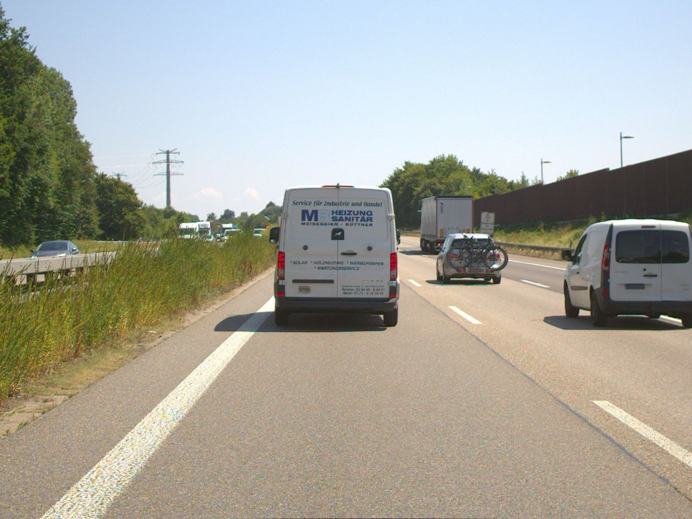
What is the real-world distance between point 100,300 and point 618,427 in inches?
380

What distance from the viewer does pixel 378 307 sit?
2221 cm

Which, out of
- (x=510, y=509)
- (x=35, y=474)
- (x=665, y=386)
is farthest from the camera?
(x=665, y=386)

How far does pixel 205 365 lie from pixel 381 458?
6.98m

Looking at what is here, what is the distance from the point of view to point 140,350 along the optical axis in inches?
758

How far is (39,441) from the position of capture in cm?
1081

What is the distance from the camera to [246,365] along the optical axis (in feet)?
55.6

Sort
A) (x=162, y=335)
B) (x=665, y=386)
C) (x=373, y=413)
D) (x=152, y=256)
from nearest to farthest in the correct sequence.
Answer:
(x=373, y=413) → (x=665, y=386) → (x=162, y=335) → (x=152, y=256)

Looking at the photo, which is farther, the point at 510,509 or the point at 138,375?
the point at 138,375

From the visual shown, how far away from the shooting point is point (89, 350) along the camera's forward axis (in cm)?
1745

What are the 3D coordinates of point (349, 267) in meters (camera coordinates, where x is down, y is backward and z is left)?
(0.12, -22.26, -0.06)

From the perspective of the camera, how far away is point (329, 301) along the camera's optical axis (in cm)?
2220

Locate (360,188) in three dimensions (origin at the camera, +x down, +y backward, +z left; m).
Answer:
(-1.06, -22.32, -0.22)

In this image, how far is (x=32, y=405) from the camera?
1331 centimetres

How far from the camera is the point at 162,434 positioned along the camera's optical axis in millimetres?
11167

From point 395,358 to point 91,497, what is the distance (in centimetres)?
968

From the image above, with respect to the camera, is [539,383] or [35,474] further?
[539,383]

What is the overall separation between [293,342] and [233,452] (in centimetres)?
979

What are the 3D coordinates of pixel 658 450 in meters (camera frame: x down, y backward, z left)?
(1.36, -10.59, -2.24)

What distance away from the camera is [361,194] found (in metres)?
22.3

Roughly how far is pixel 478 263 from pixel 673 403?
30.2 meters

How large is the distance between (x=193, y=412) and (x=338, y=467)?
3.10 meters

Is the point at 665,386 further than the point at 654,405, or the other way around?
the point at 665,386
